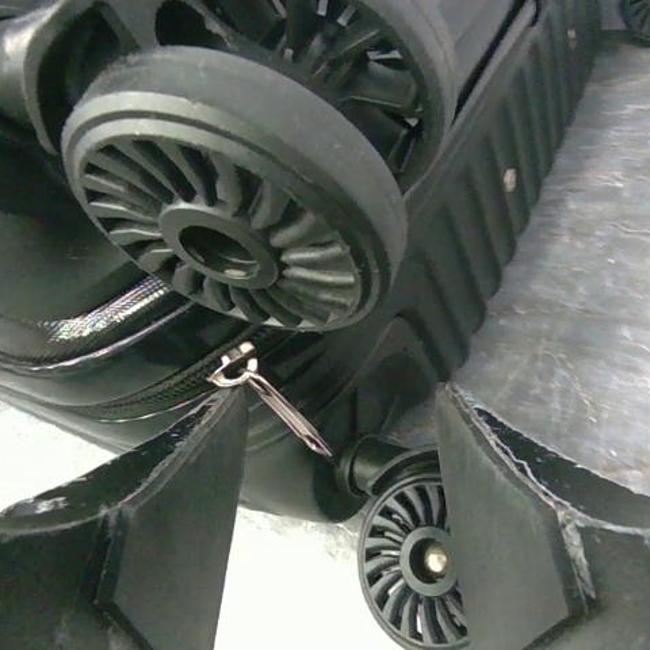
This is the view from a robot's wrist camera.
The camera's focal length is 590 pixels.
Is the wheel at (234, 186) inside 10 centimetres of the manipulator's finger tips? yes
